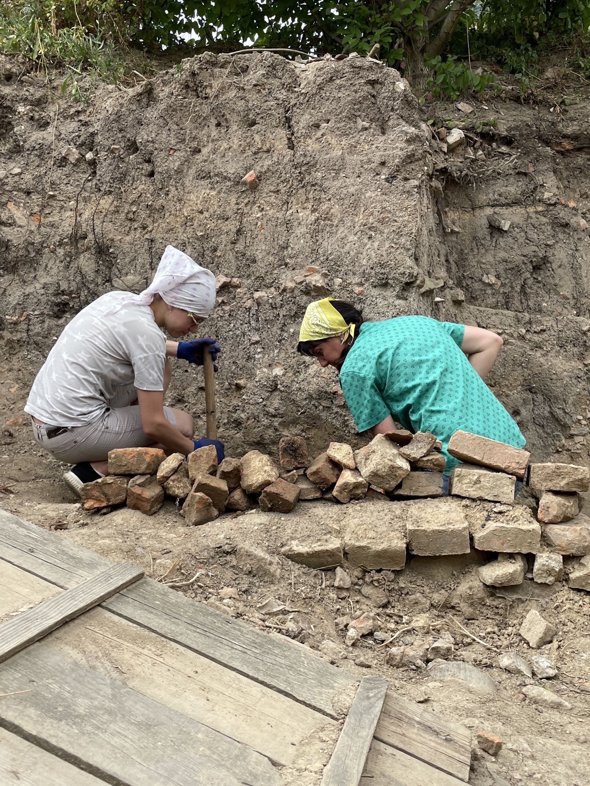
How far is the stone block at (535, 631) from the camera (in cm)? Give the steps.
Edges: (524, 619), (550, 643)
True span ≈ 13.5 cm
Span in pixels = √((550 - 524)² + (643 - 619)²) = 35 px
Focal length ≈ 700 px
Distance = focal length × true span / span in pixels = 700 × 13.5 / 35 = 270.0 cm
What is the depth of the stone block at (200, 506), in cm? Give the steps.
Edges: (182, 511), (218, 511)
True span ≈ 16.1 cm
Span in pixels = 218 - 182 = 36 px
Distance = focal length × true span / span in pixels = 700 × 16.1 / 36 = 313.1 cm
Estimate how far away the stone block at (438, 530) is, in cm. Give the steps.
Edges: (406, 527), (468, 527)
True span ≈ 25.4 cm
Span in pixels = 468 - 406 = 62 px
Distance = focal length × true span / span in pixels = 700 × 25.4 / 62 = 286.8 cm
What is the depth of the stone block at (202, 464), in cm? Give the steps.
Edges: (187, 468), (217, 456)
True span ≈ 14.6 cm
Span in pixels = √((217 - 187)² + (468 - 456)²) = 32 px
Distance = focal length × true span / span in pixels = 700 × 14.6 / 32 = 319.4 cm
